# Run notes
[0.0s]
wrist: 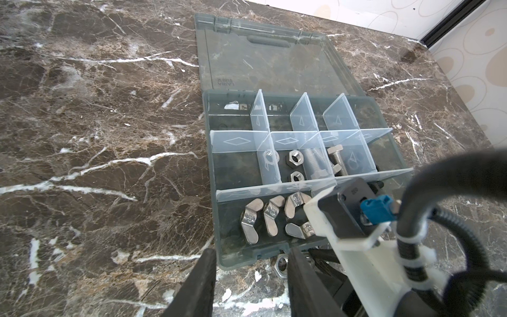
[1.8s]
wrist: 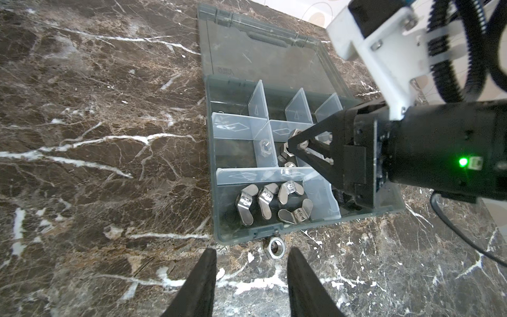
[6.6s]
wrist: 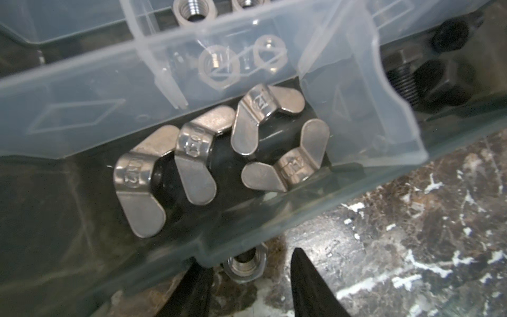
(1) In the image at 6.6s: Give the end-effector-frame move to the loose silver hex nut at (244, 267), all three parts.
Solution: Left by 0.003 m, down by 0.007 m and forward by 0.002 m
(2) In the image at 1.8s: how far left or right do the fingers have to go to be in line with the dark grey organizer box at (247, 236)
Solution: Left by 0.003 m
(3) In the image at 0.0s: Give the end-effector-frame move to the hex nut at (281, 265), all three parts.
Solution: Right by 0.038 m, down by 0.121 m and forward by 0.079 m
